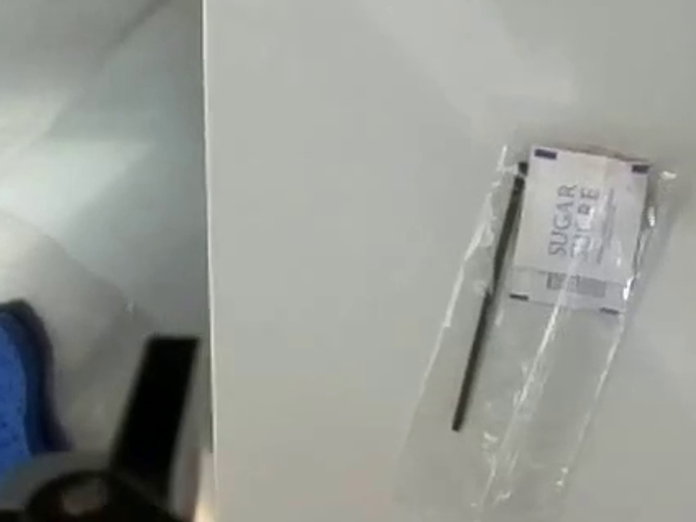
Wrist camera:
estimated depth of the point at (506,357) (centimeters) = 49.6
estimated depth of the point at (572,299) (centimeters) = 48.2
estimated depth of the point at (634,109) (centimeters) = 45.5
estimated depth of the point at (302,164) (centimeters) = 48.2
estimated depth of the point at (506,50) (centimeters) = 45.5
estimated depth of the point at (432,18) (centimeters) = 45.5
